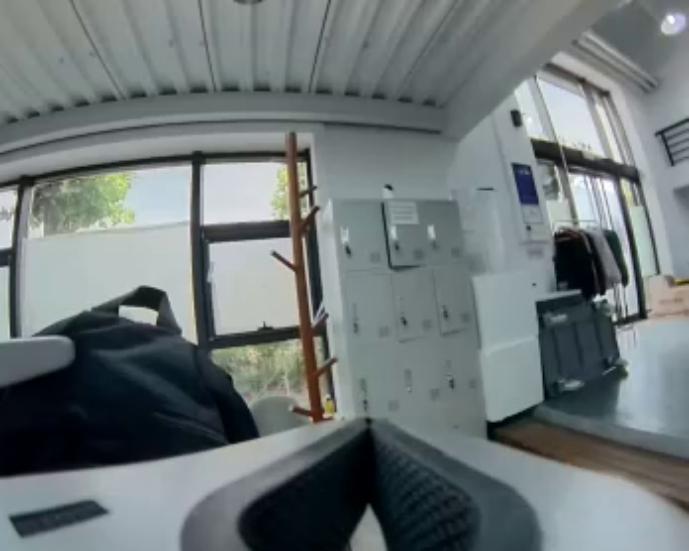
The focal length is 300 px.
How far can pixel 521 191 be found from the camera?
272.7 cm

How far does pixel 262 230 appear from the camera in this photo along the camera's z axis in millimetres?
2387

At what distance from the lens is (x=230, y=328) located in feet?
7.467

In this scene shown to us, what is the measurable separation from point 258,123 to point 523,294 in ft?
7.847

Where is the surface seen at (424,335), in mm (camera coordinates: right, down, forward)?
(496, 380, 1797)

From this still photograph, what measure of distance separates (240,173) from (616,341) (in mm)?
3804

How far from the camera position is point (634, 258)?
3731 millimetres

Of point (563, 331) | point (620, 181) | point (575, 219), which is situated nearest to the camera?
point (563, 331)

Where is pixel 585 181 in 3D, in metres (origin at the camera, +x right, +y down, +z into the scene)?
(3.645, -1.448, 3.605)

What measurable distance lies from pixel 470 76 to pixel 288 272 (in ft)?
7.229

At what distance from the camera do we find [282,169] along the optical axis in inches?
99.04

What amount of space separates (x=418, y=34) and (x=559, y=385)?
2767 mm

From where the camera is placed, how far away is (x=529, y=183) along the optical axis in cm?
277.8

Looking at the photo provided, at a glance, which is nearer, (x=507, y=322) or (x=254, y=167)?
(x=507, y=322)

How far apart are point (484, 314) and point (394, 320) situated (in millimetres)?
632

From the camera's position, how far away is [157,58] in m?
1.580

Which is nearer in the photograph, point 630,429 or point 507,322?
point 630,429

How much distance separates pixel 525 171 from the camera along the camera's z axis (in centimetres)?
279.5

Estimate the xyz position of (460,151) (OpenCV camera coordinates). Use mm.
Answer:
(1098, -1197, 2606)

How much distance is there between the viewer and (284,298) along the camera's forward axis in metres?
2.409

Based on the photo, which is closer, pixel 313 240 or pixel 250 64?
pixel 250 64

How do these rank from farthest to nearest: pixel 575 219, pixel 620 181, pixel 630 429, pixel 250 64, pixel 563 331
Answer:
pixel 620 181 > pixel 575 219 > pixel 563 331 > pixel 250 64 > pixel 630 429

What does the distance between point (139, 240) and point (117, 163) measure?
0.725 metres
